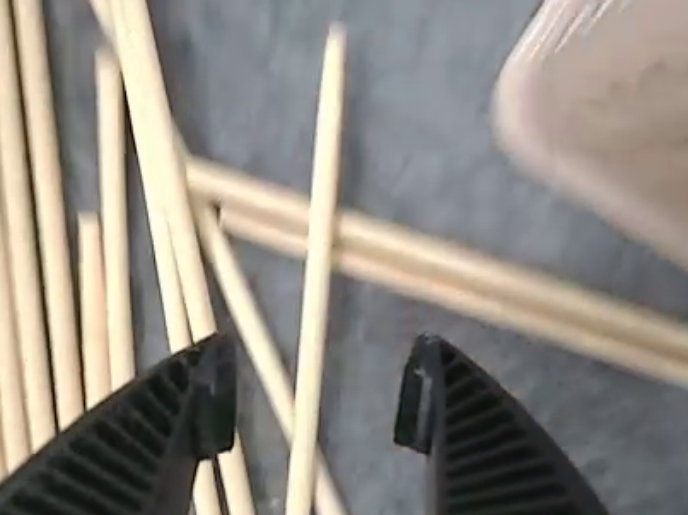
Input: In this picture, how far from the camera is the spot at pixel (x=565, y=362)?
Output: 190 mm.
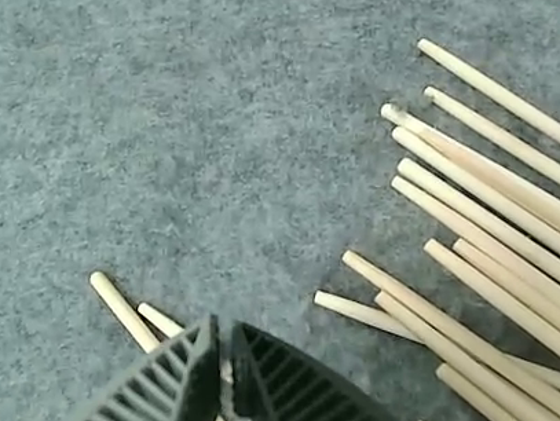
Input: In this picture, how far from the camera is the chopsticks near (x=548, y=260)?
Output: 193 mm.
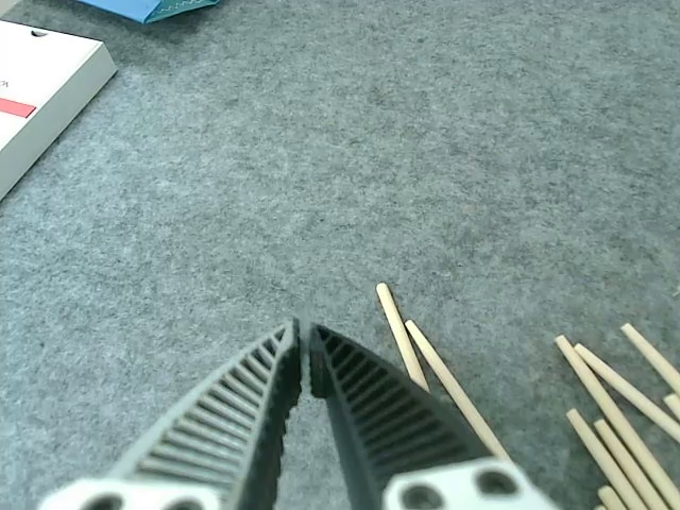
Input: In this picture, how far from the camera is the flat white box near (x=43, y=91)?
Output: 290 mm.
